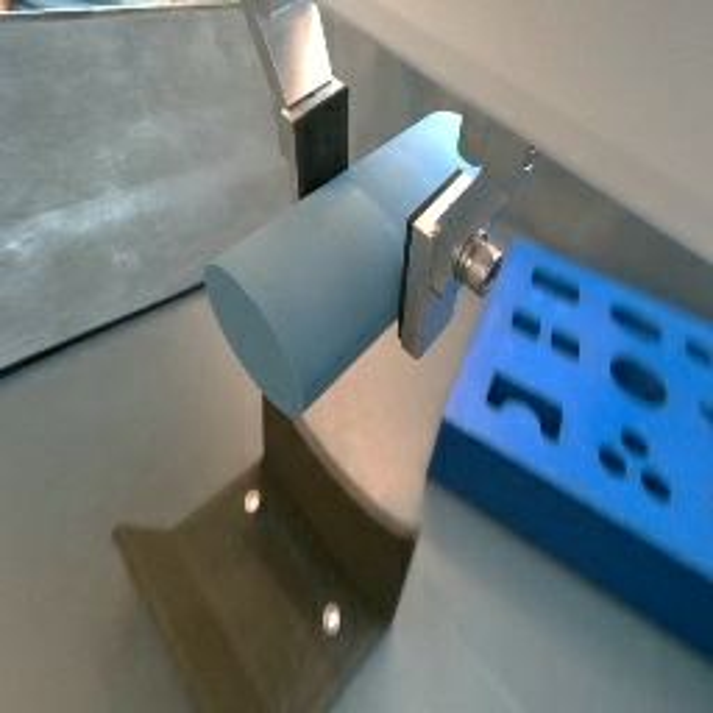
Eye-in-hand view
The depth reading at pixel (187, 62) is 43.4 centimeters.
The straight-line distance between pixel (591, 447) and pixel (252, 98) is 41.3 centimeters.
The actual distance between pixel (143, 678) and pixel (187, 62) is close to 41.0 centimeters.
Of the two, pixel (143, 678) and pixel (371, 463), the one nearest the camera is pixel (143, 678).
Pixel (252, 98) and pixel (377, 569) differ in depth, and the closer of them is pixel (377, 569).
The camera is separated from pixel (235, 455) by 31.1 centimeters.
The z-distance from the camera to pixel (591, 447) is 28.7 centimeters.
